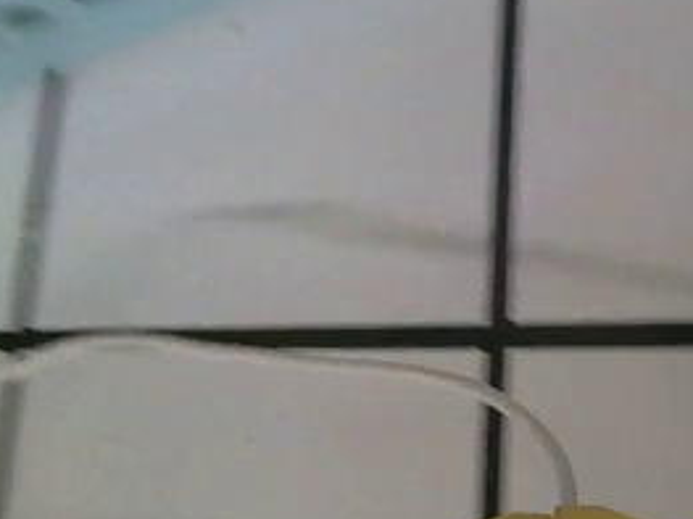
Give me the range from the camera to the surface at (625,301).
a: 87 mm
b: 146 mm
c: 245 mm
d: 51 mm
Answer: b: 146 mm
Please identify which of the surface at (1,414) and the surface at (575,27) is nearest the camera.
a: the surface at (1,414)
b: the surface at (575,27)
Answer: b: the surface at (575,27)
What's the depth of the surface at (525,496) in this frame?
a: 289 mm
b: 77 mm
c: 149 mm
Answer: c: 149 mm
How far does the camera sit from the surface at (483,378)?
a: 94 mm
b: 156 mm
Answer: b: 156 mm
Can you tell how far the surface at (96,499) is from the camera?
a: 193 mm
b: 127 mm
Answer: a: 193 mm
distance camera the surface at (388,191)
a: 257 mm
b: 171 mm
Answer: b: 171 mm
